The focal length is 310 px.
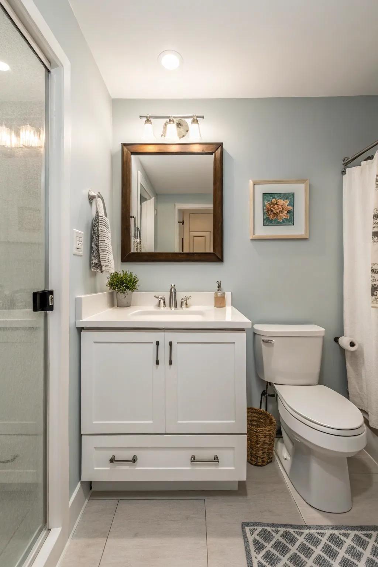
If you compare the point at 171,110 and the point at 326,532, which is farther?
the point at 171,110

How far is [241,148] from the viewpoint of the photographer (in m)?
2.10

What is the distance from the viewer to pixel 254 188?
2092 millimetres

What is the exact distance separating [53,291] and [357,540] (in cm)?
159

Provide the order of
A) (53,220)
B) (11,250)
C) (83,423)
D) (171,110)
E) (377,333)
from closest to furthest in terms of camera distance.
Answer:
1. (11,250)
2. (53,220)
3. (83,423)
4. (377,333)
5. (171,110)

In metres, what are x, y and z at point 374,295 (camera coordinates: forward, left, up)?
(1.58, -0.94, -0.06)

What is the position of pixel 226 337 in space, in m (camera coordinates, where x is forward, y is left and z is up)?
(1.46, -0.18, -0.25)

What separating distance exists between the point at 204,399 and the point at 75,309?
73cm

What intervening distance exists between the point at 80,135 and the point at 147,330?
98cm

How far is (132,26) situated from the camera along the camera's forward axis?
4.91 ft

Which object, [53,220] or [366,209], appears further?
[366,209]

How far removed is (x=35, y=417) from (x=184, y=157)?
1728 mm

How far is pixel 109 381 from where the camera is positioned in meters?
1.45

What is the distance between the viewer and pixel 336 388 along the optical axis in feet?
6.83

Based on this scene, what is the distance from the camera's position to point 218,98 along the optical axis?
6.85 ft

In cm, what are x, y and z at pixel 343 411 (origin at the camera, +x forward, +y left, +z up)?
(149, -74, -61)

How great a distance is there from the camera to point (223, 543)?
4.14 ft

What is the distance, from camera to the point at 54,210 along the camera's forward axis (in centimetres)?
122

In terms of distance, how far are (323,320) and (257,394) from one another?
665mm

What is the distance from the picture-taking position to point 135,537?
129 centimetres

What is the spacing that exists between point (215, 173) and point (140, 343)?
49.2 inches

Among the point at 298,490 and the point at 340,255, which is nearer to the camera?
the point at 298,490

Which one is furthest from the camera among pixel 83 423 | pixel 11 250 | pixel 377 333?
pixel 377 333
